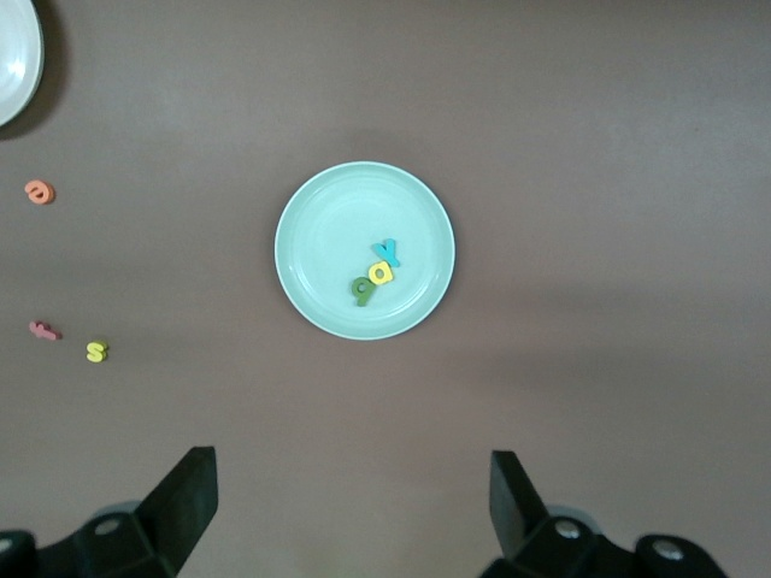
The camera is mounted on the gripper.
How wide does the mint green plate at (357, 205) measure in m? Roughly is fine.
0.20 metres
